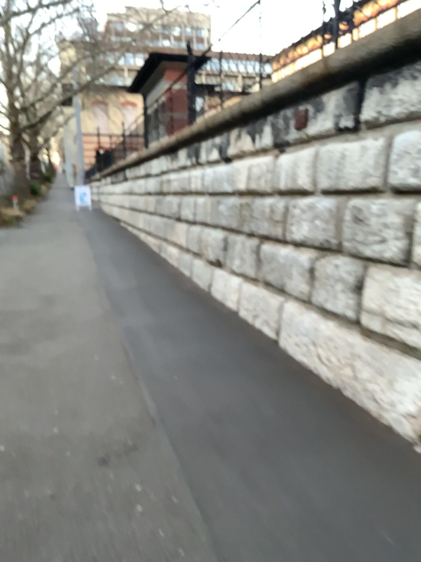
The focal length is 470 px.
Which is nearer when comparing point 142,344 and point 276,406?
point 276,406

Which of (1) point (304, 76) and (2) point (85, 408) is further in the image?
(1) point (304, 76)

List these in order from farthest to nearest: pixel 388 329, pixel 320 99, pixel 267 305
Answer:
1. pixel 267 305
2. pixel 320 99
3. pixel 388 329

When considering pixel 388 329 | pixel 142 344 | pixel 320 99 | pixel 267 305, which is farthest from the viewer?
pixel 267 305

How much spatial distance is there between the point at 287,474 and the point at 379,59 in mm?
2612

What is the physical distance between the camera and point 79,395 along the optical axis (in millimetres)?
3424

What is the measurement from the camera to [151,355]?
4.17m

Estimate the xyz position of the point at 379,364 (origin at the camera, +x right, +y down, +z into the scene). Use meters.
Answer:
(1.08, 0.57, 3.03)

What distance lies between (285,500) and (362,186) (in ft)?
6.97

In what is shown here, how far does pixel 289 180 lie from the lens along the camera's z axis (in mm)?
4426

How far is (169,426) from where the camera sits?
115 inches

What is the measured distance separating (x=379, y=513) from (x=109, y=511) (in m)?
1.22

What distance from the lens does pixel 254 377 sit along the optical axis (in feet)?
12.1

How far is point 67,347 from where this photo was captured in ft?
14.6

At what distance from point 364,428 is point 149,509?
1.43 m

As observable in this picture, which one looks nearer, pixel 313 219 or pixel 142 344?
pixel 313 219

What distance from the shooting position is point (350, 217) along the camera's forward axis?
11.2ft

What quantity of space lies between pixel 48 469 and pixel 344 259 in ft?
7.89

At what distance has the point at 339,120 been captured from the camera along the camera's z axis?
364cm

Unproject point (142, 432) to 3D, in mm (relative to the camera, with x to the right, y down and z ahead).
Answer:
(-403, 945, 2850)

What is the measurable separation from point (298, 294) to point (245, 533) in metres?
2.48

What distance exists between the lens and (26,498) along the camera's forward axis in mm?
2277

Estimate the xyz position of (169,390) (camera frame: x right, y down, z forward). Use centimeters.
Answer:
(-30, 84, 344)
